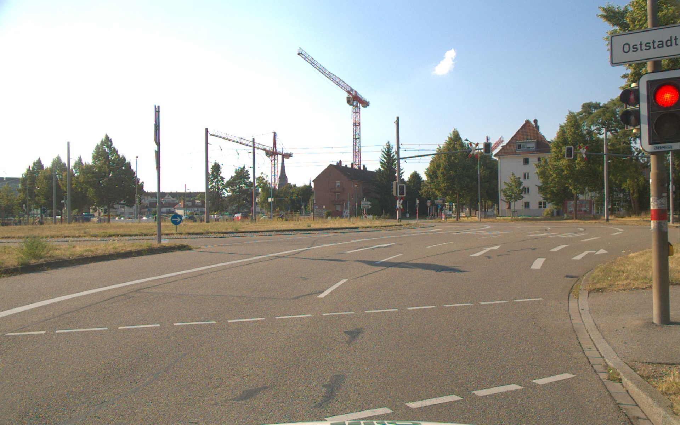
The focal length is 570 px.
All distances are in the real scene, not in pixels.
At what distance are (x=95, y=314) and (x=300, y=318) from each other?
120 inches

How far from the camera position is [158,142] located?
2190 cm

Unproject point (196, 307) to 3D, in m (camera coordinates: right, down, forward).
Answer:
(-2.37, 1.49, 9.07)

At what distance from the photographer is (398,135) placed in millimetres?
48494

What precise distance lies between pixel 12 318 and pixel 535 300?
26.2 ft

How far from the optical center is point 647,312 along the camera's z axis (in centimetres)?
844

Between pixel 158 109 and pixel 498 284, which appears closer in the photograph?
pixel 498 284

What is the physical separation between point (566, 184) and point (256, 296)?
5727 cm

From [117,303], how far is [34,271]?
590 cm

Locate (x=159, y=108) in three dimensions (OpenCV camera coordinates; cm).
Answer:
(-696, -359, 2138)

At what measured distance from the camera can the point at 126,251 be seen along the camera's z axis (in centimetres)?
1825

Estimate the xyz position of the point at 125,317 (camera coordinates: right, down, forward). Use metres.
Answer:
(-3.16, 1.48, 8.19)

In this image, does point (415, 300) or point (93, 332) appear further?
point (415, 300)

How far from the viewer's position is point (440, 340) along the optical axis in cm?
682

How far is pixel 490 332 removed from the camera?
285 inches

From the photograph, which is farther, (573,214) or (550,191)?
(550,191)

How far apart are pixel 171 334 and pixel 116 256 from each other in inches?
454

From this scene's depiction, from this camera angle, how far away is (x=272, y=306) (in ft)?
29.9

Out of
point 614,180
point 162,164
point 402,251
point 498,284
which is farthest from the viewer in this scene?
point 614,180

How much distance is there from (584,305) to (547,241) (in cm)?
1581

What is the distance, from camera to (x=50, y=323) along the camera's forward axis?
25.4ft

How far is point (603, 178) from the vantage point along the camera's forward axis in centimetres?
6039

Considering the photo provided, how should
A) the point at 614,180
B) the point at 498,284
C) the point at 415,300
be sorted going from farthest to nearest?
the point at 614,180 > the point at 498,284 > the point at 415,300
